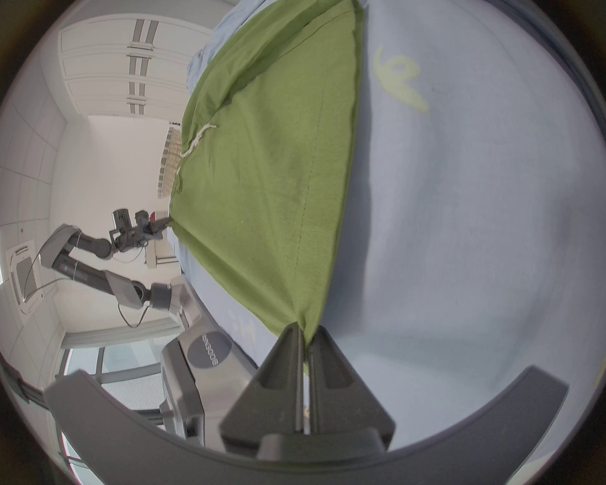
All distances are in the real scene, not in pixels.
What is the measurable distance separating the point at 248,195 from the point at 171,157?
52.2cm

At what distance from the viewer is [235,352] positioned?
0.718 feet

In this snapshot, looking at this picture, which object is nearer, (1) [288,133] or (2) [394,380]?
(2) [394,380]

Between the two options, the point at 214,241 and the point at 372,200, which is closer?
the point at 372,200

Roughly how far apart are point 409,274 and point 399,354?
0.138 ft

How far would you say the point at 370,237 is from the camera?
0.075 meters

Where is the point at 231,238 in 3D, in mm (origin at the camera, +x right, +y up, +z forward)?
(-69, 4, 152)

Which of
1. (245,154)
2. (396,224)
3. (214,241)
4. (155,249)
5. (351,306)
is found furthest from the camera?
(155,249)

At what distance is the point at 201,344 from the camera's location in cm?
22.6

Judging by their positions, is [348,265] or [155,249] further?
[155,249]

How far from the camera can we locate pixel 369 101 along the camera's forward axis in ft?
0.204

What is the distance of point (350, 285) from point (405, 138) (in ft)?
0.250

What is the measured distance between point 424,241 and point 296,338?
7.2cm

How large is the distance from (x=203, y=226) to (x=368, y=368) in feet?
0.767

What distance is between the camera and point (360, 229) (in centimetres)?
7.8

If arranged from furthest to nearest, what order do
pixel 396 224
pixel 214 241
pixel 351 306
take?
pixel 214 241 → pixel 351 306 → pixel 396 224

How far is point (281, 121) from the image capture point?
10.0cm

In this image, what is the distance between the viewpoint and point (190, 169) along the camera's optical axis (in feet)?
0.926

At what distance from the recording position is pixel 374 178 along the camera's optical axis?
0.069 m

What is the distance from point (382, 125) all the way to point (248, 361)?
0.296 meters

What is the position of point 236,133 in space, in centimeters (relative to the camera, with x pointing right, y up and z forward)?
(-7.4, 12.2, 15.4)

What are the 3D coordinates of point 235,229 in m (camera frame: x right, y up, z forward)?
(-0.064, 0.013, 0.149)

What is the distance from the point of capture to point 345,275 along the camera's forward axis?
8.6 centimetres
